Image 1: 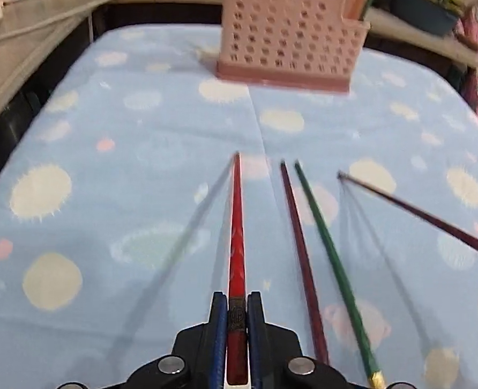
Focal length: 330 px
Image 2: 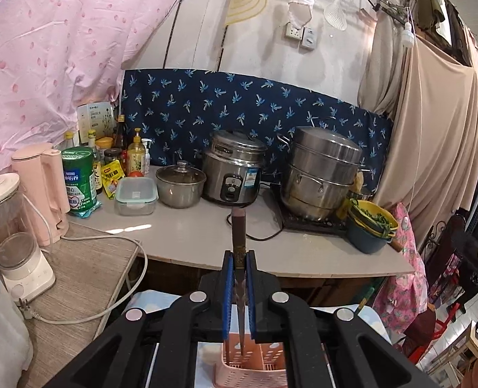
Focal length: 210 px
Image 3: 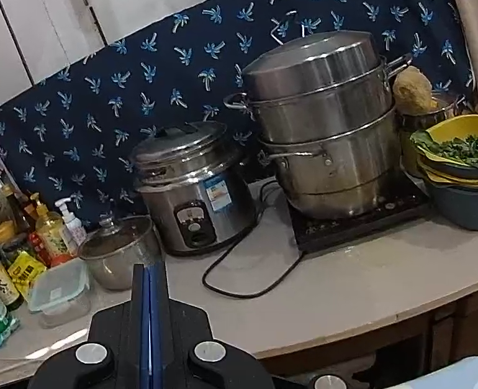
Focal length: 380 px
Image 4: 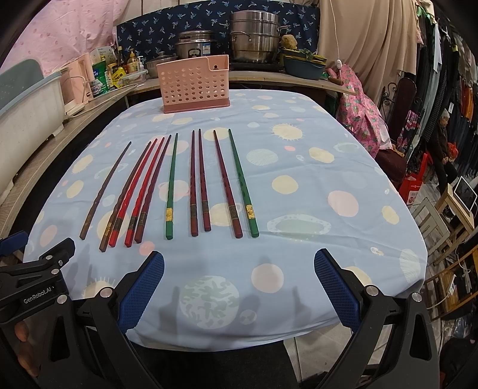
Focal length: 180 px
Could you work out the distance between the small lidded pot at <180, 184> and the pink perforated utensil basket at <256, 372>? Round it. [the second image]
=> 60 cm
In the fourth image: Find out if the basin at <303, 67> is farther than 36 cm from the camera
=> yep
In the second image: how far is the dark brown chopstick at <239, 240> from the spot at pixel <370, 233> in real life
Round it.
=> 73 cm
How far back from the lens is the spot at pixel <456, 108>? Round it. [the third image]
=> 76 cm
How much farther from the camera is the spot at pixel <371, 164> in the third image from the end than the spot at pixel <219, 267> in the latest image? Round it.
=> 77 cm
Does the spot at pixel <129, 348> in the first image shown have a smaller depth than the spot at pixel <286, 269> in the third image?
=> yep
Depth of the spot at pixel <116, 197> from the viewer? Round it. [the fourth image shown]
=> 23 cm
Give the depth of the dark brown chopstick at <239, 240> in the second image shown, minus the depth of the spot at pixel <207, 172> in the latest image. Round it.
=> -15 cm
